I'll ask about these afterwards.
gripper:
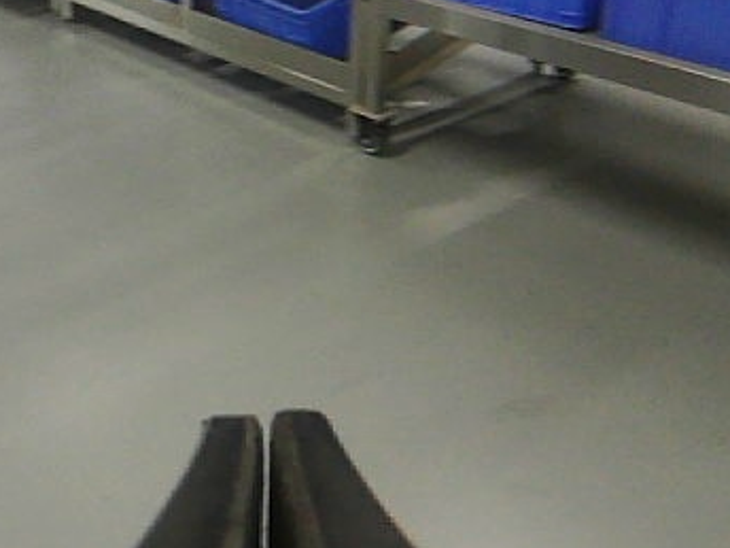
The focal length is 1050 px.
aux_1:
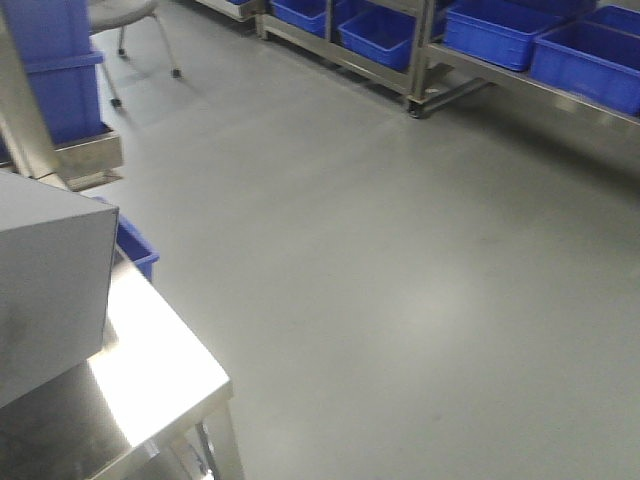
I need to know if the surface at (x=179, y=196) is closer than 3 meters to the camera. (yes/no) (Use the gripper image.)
Yes.
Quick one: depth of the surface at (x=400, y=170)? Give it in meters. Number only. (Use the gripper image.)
2.24
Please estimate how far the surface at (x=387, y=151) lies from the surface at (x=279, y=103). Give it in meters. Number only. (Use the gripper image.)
0.38
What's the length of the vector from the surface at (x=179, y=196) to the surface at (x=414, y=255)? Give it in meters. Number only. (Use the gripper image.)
0.52
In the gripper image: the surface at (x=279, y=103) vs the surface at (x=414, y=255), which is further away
surface at (x=279, y=103)
